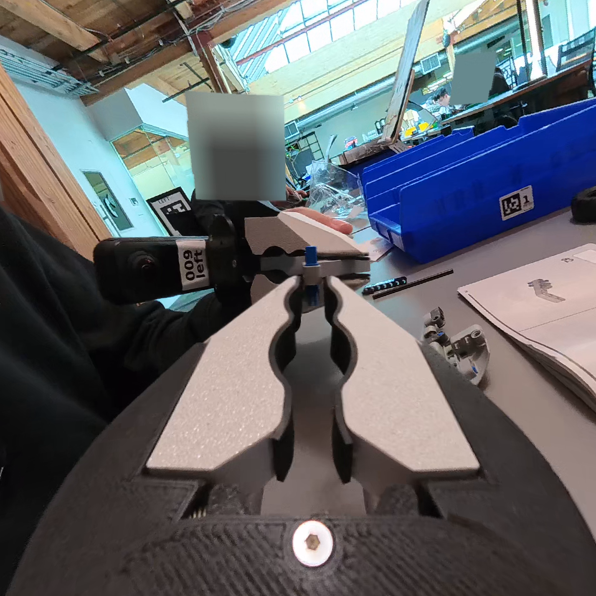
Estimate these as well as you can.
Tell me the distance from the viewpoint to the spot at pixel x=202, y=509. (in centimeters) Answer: 6.1 centimeters
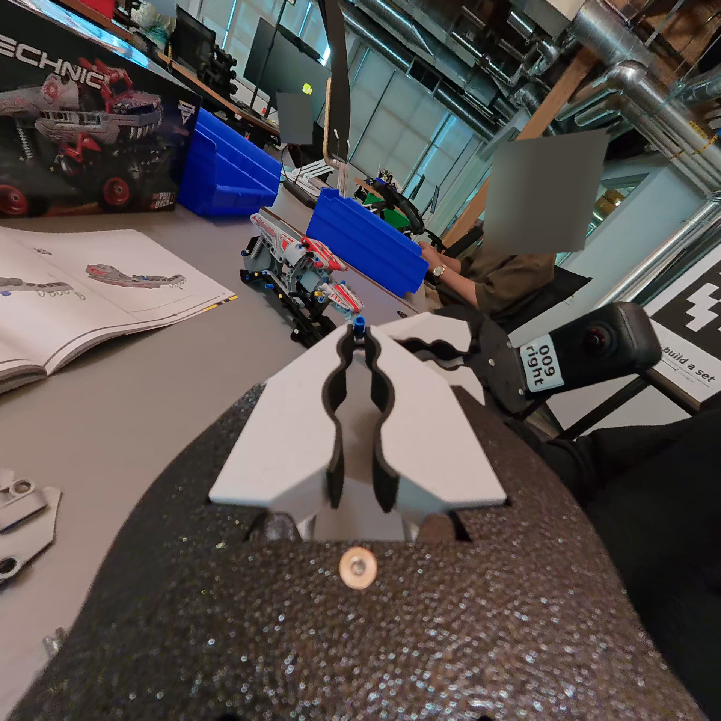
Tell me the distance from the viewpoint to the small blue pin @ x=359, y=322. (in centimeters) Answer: 14.0 centimeters
